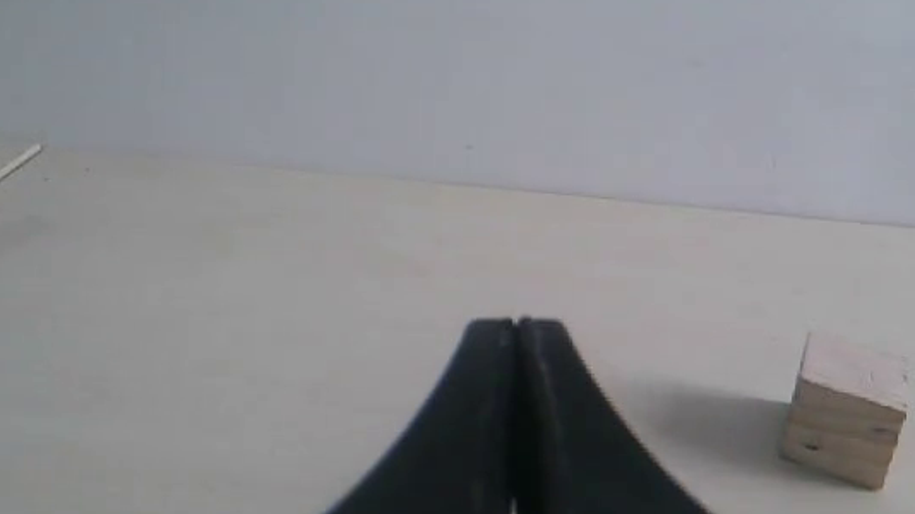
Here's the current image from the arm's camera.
**How do I reposition the tool tip sideways and up or down so it's aimed at the tiny cube located at 847,413? Measure in meters.**
0.161 metres to the right; 0.192 metres down

**Suppose you drive the end effector forward by 0.1 metres. Would you still come up short of the tiny cube located at 847,413?**
yes

